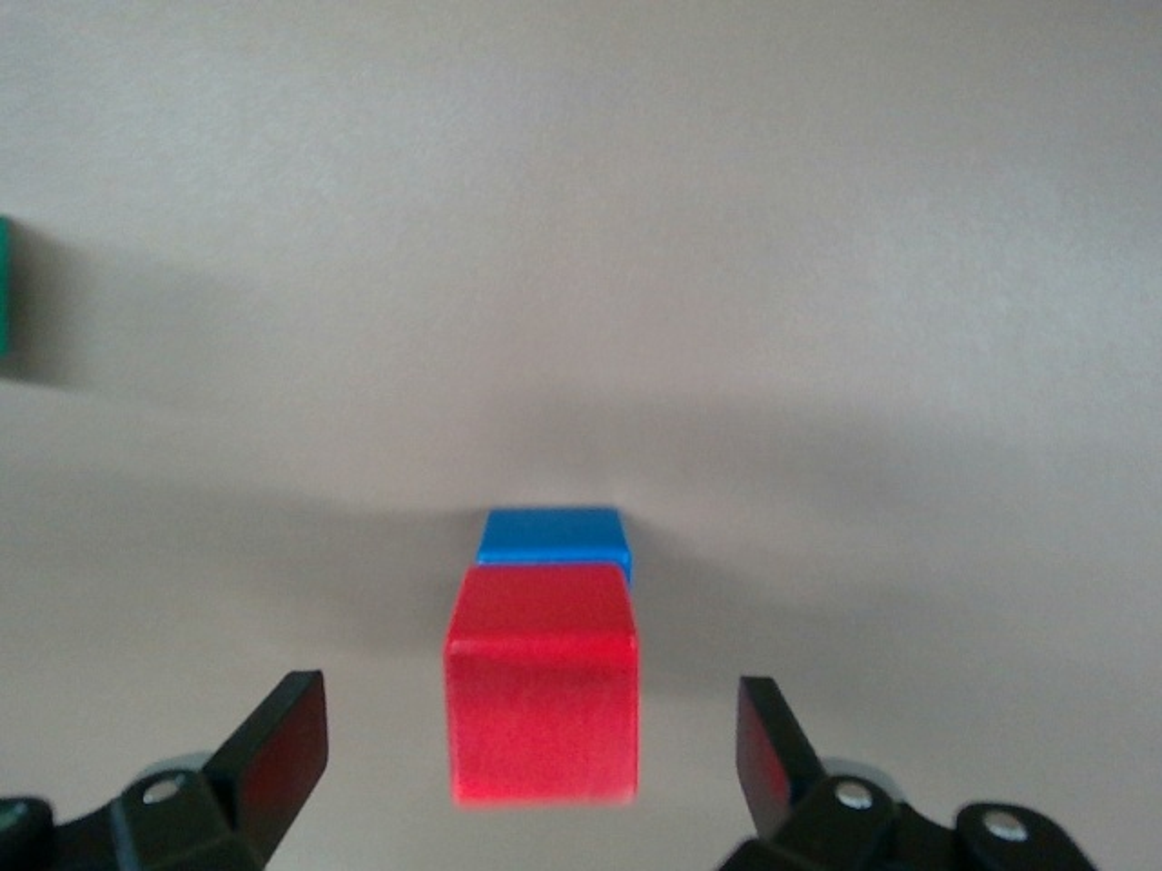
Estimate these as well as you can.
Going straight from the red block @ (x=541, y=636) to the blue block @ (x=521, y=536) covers 0.058 m.
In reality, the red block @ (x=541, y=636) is 0.050 m wide.
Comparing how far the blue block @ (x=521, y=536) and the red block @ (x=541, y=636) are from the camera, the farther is the blue block.
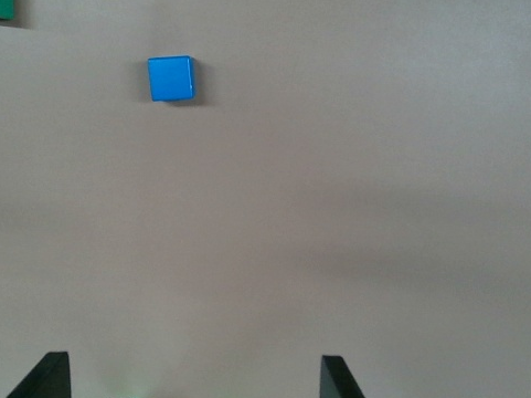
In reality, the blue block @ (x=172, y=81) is 0.052 m wide.
